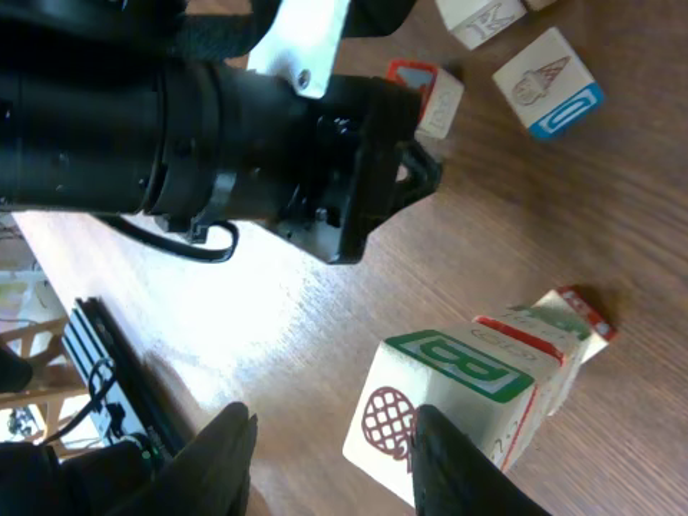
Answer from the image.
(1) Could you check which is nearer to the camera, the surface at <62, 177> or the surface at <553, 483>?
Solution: The closer one is the surface at <62, 177>.
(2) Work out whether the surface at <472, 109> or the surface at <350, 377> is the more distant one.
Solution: The surface at <350, 377>.
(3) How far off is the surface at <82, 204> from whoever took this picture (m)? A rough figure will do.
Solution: 0.13 m from the camera.
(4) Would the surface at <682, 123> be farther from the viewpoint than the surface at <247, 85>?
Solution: Yes.
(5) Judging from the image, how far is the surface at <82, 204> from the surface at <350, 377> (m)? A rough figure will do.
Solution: About 0.20 m, straight-line.
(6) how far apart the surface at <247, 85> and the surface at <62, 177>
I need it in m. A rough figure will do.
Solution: Best guess: 0.07 m.
